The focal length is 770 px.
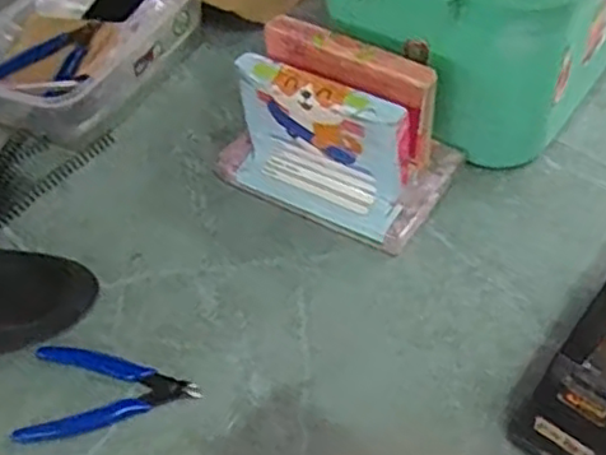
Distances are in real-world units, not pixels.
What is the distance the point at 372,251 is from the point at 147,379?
0.20 meters

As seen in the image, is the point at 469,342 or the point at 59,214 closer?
the point at 469,342

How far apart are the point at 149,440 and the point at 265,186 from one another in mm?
237

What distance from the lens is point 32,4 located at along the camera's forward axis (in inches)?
33.45

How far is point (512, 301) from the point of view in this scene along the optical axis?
0.57 m

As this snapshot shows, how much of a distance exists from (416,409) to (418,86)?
23.6 centimetres

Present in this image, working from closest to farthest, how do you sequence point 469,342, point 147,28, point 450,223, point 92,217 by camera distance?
1. point 469,342
2. point 450,223
3. point 92,217
4. point 147,28

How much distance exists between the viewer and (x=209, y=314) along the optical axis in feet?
1.96

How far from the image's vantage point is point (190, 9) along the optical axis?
832 mm

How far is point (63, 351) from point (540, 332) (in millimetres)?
347

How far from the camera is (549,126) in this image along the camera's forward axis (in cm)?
65.4

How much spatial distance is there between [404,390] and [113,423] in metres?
0.20

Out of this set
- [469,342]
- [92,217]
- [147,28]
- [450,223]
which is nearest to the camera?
[469,342]

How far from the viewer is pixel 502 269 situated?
589mm

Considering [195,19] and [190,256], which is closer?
[190,256]

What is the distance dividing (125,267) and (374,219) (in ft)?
0.69

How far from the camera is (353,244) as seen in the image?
2.049ft

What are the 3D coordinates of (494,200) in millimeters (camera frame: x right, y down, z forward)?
(162, -23, 641)

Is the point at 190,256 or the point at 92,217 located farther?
the point at 92,217

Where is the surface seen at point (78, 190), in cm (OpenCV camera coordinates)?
(-20.9, -3.5, 73.1)

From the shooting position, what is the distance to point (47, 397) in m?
0.56

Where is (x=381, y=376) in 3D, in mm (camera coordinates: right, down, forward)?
(55, 105, 540)

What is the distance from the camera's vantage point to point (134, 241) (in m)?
0.66
